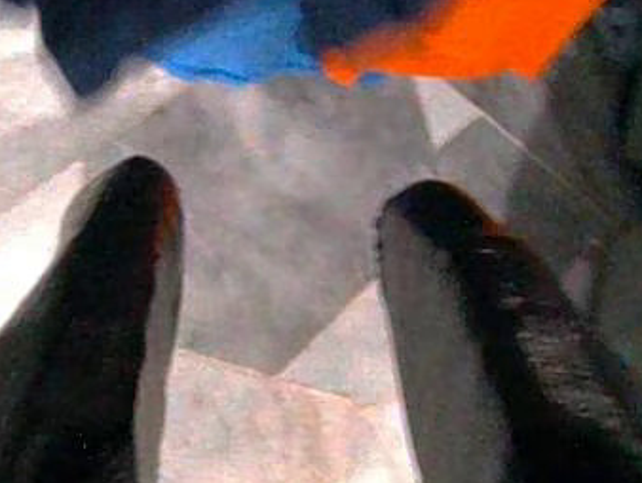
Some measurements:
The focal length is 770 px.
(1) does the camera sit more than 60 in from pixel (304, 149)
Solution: nope
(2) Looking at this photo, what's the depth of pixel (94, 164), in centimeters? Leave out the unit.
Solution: 75
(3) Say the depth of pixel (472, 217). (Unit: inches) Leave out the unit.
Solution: 3
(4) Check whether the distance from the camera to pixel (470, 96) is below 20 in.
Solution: nope
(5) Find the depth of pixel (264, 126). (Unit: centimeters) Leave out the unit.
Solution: 85
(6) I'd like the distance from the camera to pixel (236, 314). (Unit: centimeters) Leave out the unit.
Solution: 78
